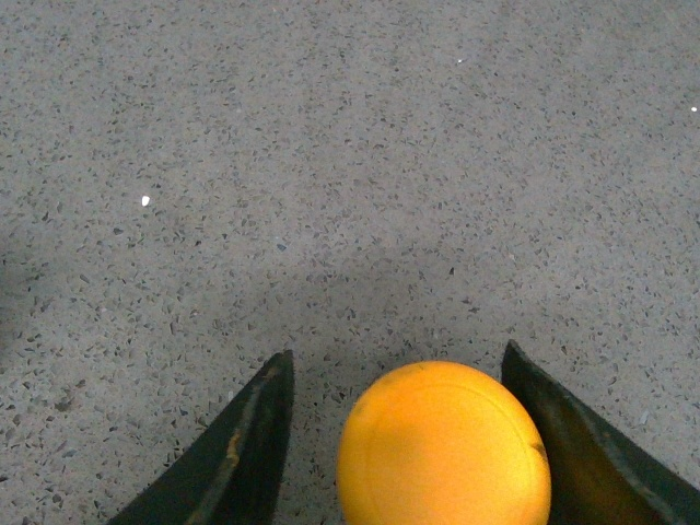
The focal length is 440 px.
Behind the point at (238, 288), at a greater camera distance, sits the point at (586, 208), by 4.1 cm.
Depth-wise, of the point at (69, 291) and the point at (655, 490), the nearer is the point at (655, 490).
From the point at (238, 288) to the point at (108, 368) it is 5.1 cm.
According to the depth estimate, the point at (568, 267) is 19.1 cm from the camera.
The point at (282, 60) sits 22.6 cm from the camera.
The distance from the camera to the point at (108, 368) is 14.7 cm.
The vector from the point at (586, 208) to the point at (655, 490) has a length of 17.3 cm.
